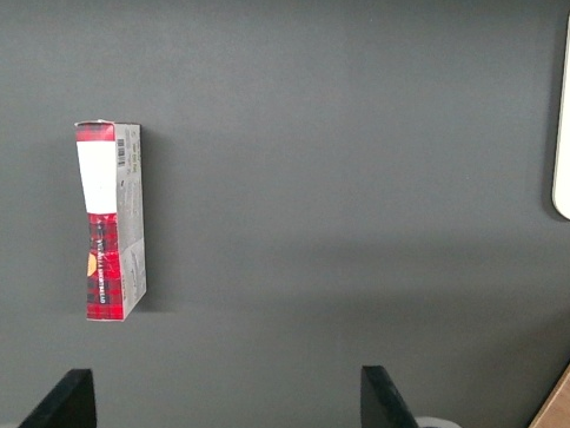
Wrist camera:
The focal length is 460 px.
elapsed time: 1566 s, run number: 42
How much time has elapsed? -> 1566 s
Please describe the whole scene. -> A tall, narrow box with red plaid and white areas lies on a plain grey surface, towards the left. Two dark gripper fingers show at the bottom edge. Parts of a white object at the right, a brown object in the lower right corner and a pale curved item at the bottom are also in view.
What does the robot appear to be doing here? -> The gripper is open above a grey surface, possibly getting ready to pick something up.
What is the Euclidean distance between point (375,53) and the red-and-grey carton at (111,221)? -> 34.1 cm
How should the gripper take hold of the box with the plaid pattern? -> Close the jaws gently across its narrow sides so the thin cardboard isn't crushed.
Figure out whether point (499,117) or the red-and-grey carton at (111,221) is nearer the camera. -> The red-and-grey carton at (111,221)
